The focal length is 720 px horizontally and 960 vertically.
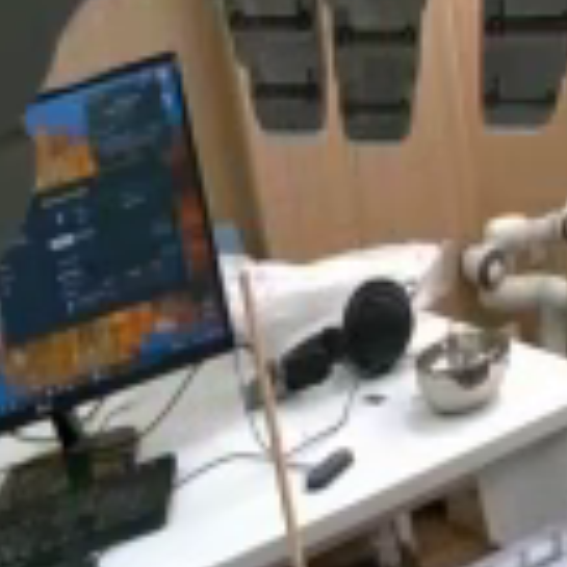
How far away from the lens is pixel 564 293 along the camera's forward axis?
260.7 cm

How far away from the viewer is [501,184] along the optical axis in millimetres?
2819

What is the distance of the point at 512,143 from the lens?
2.83m

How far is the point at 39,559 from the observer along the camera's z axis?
2.309 ft

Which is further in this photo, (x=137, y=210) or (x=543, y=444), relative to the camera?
(x=137, y=210)

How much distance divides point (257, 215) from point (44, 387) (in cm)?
165.6

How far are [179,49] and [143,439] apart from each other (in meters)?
1.83

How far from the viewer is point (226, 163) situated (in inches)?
107.88

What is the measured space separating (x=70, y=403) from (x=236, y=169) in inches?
71.16

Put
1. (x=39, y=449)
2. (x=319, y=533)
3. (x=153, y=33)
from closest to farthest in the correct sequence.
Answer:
(x=319, y=533), (x=39, y=449), (x=153, y=33)

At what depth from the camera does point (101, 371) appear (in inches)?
39.23

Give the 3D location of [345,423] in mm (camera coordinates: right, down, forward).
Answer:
(80, 136, 900)

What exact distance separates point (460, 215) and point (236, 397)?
1.83 meters

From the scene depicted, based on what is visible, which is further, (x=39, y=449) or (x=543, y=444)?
(x=39, y=449)

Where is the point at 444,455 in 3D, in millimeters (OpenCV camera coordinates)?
(172, 138, 743)

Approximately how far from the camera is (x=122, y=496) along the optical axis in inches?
33.73

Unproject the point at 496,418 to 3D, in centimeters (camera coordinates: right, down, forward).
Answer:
(24.0, 11.5, 78.4)

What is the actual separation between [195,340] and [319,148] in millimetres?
1651

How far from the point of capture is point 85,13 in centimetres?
260.6

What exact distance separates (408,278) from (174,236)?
1.231ft

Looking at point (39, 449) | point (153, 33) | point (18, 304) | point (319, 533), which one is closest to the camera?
point (319, 533)

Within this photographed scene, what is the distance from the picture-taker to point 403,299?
103.0 centimetres

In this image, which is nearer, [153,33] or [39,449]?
[39,449]
